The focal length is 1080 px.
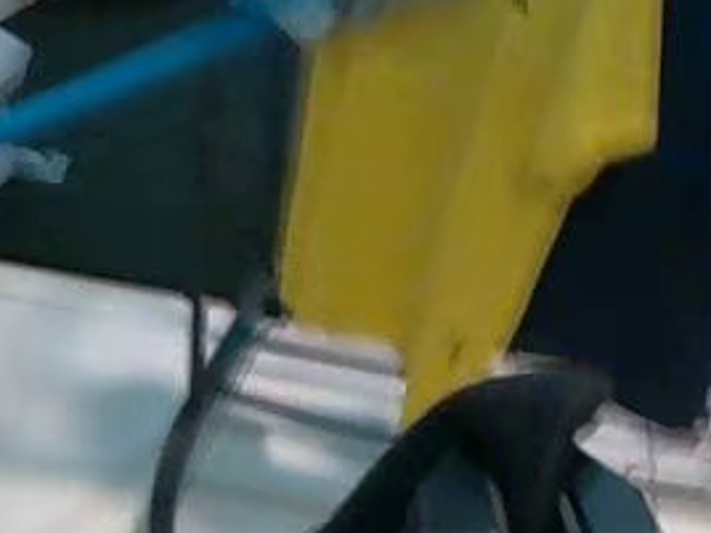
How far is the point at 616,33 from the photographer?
2.385 ft

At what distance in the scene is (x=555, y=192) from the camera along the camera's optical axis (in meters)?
0.822

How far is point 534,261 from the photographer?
0.860m

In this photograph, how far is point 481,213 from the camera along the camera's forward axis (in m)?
0.857

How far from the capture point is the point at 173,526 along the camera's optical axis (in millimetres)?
1045

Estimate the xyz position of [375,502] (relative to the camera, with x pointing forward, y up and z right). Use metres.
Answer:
(0.113, -0.025, 0.002)

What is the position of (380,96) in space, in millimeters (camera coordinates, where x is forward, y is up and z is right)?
(898, 140, 22)

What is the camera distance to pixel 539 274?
34.96 inches

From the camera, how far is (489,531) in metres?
0.084

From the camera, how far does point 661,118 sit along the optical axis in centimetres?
79.8

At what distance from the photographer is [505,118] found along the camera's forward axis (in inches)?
32.11
